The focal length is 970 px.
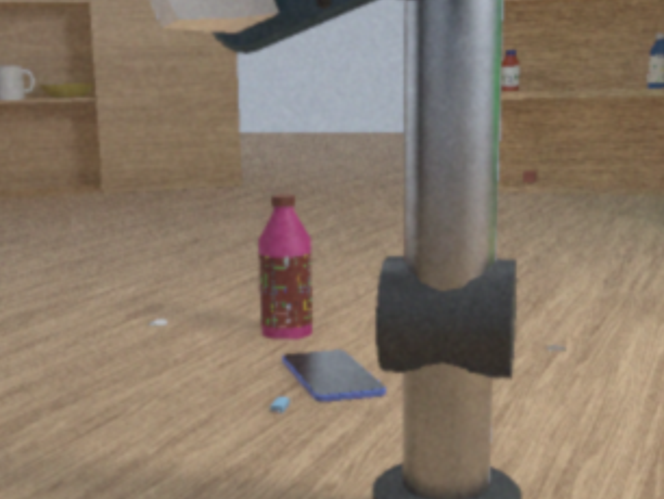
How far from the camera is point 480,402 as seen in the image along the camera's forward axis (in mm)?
652

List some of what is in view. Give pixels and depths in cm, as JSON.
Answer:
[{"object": "phone", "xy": [333, 376], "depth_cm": 103.4}, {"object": "bottle", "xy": [285, 274], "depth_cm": 120.1}]

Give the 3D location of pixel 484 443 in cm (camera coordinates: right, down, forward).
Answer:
(10.5, 13.4, 66.3)

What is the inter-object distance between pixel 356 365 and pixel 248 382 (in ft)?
0.405

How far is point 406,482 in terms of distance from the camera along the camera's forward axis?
67.7 centimetres

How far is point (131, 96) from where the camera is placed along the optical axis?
2860mm

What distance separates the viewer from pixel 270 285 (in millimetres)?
1209

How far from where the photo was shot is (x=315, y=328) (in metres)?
1.270

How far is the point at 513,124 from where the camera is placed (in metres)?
2.895

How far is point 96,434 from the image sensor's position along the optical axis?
2.913 ft

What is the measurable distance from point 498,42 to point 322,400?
1.525 ft

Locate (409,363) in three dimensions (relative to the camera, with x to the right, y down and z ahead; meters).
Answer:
(0.052, 0.077, 0.648)

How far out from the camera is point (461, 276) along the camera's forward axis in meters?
0.631
